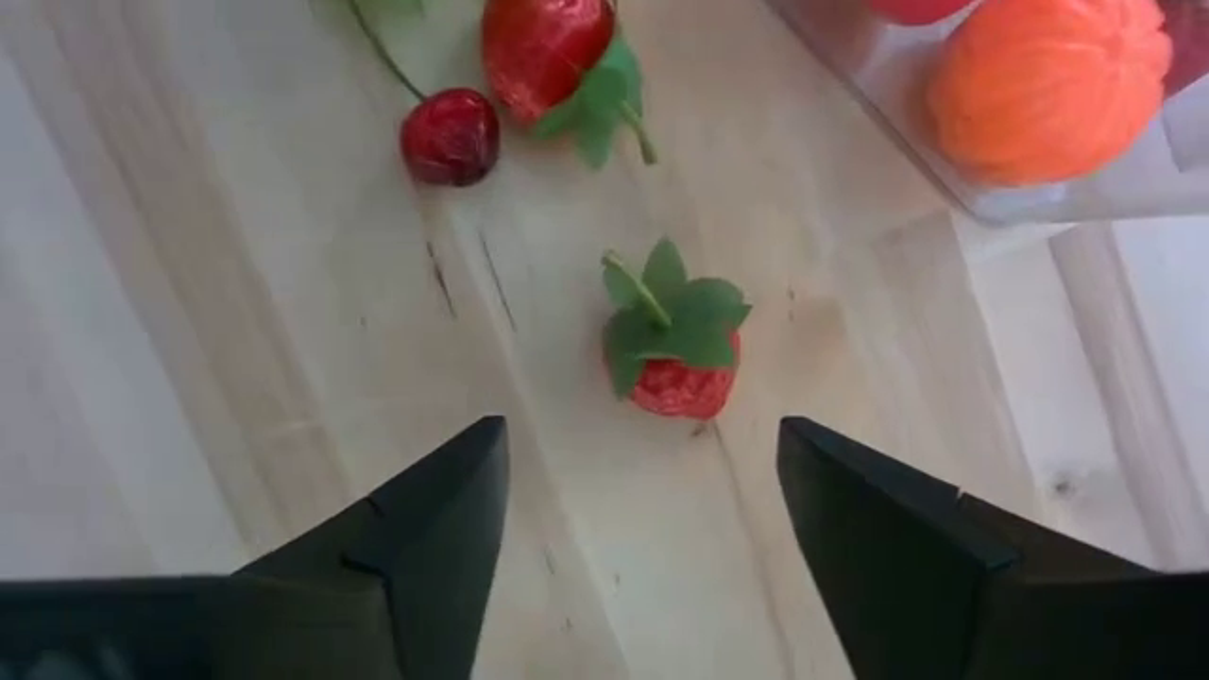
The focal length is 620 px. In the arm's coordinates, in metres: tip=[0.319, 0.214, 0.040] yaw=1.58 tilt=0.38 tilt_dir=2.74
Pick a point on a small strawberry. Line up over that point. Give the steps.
Small strawberry: at (675, 359)
Spot straight below the gripper: (615, 408)
Offset right in the picture: about 0.008 m
Offset up in the picture: about 0.014 m
Picture right, in the arm's axes = (cos(yaw), sin(yaw)) = (cos(1.58), sin(1.58)) = (-0.009, 1.000)
Picture up, in the arm's axes = (-sin(yaw), cos(yaw)) = (-1.000, -0.009)
Move = offset right * picture right + offset up * picture up = 0.008 * (-0.009, 1.000) + 0.014 * (-1.000, -0.009) = (-0.014, 0.008) m
Target = tip + move = (0.319, 0.214) + (-0.014, 0.008) = (0.305, 0.222) m
Length of the move = sqrt((-0.014)^2 + 0.008^2) = 0.016 m
Already lined up (within 0.02 m)? 0.016 < 0.02, so yes
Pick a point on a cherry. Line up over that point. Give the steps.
Cherry: at (450, 138)
Spot straight below the gripper: (615, 408)
Offset right in the picture: about -0.039 m
Offset up in the picture: about 0.060 m
Picture right, in the arm's axes = (cos(yaw), sin(yaw)) = (cos(1.58), sin(1.58)) = (-0.009, 1.000)
Picture up, in the arm's axes = (-sin(yaw), cos(yaw)) = (-1.000, -0.009)
Move = offset right * picture right + offset up * picture up = -0.039 * (-0.009, 1.000) + 0.060 * (-1.000, -0.009) = (-0.060, -0.040) m
Target = tip + move = (0.319, 0.214) + (-0.060, -0.040) = (0.259, 0.174) m
Length of the move = sqrt((-0.060)^2 + (-0.040)^2) = 0.072 m
Already lined up (within 0.02 m)? 0.072 >= 0.02, so no
